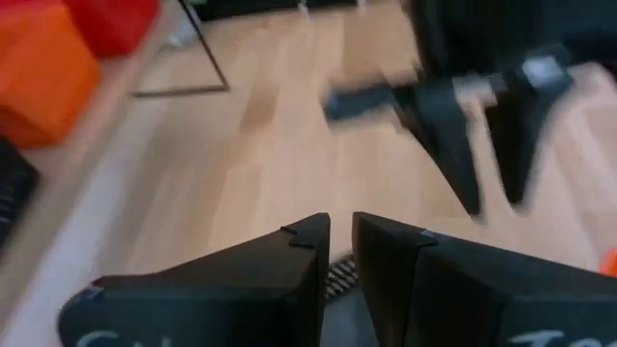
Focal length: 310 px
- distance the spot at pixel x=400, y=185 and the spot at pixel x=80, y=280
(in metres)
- ~0.407 m
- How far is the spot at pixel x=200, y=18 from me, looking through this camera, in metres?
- ~0.739 m
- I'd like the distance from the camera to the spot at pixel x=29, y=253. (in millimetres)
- ~222 mm
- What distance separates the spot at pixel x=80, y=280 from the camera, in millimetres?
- ~380 mm
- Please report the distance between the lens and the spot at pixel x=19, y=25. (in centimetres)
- ~28.1 cm
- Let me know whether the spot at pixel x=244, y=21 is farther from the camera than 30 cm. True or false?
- true
